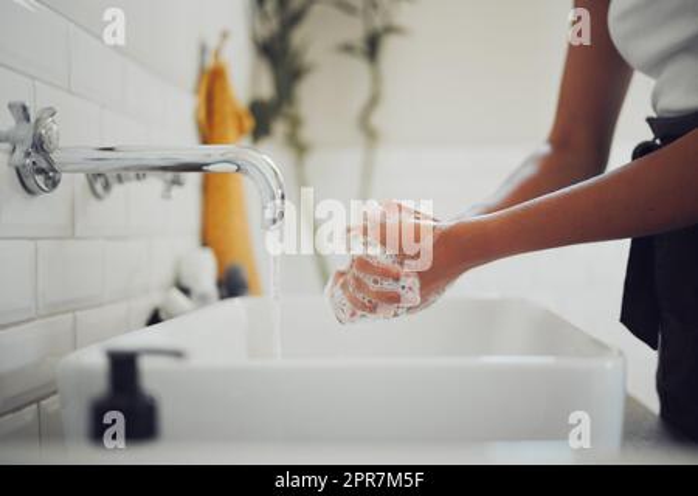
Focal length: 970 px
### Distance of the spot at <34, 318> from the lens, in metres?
0.895 metres

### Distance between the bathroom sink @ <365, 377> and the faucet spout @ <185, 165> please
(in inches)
9.5 inches

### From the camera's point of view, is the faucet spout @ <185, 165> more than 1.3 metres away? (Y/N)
N

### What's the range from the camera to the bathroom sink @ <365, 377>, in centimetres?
77.6 centimetres

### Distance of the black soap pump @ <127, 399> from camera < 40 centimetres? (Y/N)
N

